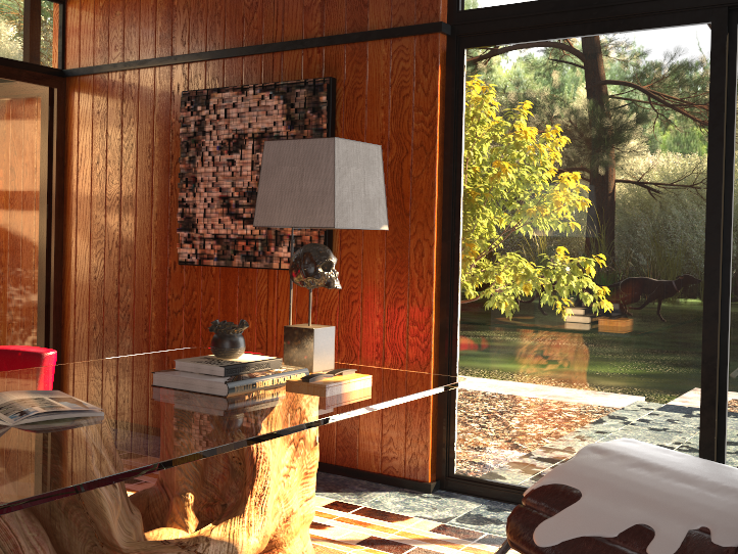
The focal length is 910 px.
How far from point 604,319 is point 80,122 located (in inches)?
121

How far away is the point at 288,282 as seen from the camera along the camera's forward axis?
13.9 feet

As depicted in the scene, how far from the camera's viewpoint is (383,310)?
13.0 feet

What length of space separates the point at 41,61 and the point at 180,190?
1215 millimetres

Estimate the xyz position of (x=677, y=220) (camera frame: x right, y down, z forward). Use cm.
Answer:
(113, -21, 337)

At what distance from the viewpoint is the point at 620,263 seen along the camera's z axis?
11.4 feet

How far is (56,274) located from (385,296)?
2.13 m

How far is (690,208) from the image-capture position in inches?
132

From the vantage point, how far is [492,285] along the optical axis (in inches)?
148

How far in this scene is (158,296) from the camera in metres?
4.67

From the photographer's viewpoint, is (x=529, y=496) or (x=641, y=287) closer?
(x=529, y=496)

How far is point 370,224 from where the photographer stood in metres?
2.87

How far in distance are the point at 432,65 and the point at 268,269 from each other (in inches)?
47.3

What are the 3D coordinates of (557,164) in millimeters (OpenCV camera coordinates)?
(747, -448, 3605)

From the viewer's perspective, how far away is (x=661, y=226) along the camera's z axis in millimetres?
3402

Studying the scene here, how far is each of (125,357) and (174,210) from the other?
163 cm

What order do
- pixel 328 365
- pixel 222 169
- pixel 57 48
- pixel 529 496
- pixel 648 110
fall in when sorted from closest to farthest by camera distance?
pixel 529 496
pixel 328 365
pixel 648 110
pixel 222 169
pixel 57 48

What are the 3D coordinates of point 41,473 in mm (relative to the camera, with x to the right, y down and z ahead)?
(-581, 348, 1594)

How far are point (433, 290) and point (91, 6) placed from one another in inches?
103

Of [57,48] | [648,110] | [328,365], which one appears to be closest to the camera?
[328,365]

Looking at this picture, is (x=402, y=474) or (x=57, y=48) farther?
(x=57, y=48)

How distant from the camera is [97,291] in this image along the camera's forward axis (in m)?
4.92

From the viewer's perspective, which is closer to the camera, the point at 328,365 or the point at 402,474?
the point at 328,365
